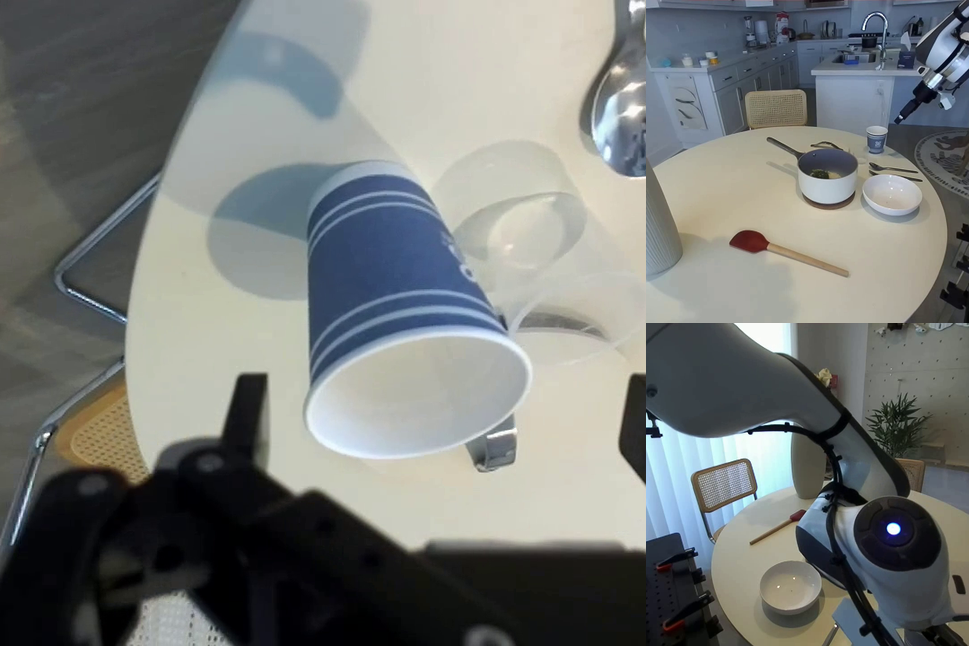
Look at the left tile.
Query: What is the longest dimension of the blue-and-white striped paper cup at (387, 260)? Roughly is fine. Reply in plain English.
Result: The object referred to as the blue-and-white striped paper cup at (387, 260) is roughly 12 cm long.
Query: Please estimate how far the blue-and-white striped paper cup at (387, 260) lies from the shiny silver metal spoon at (638, 112). Roughly is fine. Reply in plain English.
Result: As the crow flies, the blue-and-white striped paper cup at (387, 260) to the shiny silver metal spoon at (638, 112) is 13 cm.
Query: What's the minimum gripper opening that fits around the blue-and-white striped paper cup at (387, 260)? Roughly is fine. Reply in plain English.
Result: Measured across, the blue-and-white striped paper cup at (387, 260) comes to 7 cm.
Query: What's the z-distance of the shiny silver metal spoon at (638, 112) from the camera? Roughly is fine. Reply in plain English.
Result: The depth of the shiny silver metal spoon at (638, 112) is 29 cm.
